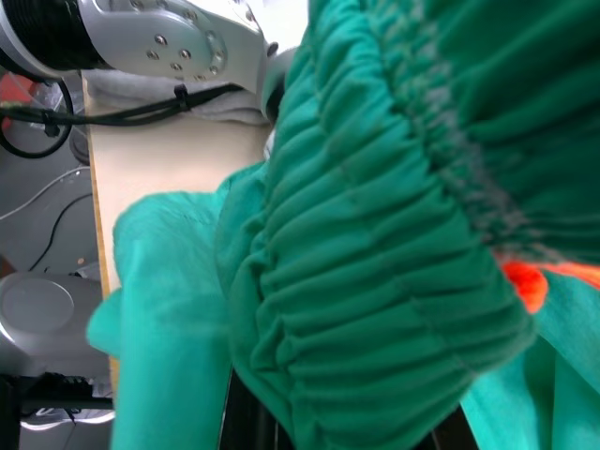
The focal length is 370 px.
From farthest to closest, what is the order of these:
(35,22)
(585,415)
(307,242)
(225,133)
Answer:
(225,133), (35,22), (585,415), (307,242)

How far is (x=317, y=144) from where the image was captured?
6.3 centimetres

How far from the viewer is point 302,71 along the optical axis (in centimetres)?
6.5

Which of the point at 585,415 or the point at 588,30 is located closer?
the point at 588,30

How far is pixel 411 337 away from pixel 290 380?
0.070 ft

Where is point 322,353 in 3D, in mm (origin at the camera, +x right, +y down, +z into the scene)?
(4, 22, 59)

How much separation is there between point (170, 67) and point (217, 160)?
2.60 inches

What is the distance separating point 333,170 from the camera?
6.1 centimetres

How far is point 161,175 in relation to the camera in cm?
23.5

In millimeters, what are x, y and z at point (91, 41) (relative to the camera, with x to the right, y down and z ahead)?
(-112, -98, 193)

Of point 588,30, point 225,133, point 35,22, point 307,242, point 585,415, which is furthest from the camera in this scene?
point 225,133

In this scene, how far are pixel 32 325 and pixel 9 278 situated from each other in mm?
50

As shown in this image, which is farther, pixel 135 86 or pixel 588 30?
pixel 135 86

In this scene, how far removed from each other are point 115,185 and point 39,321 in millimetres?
170

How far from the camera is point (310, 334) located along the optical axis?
0.197ft

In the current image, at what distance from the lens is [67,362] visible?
1.054 ft

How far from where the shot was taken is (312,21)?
0.211 ft

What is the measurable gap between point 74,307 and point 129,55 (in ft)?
0.766

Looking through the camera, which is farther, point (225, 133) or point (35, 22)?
point (225, 133)

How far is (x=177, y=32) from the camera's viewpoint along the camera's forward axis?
0.180m

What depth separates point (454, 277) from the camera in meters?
0.058

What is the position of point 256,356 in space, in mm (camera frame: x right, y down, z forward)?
(-7, 23, 63)

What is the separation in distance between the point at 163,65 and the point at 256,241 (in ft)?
0.548
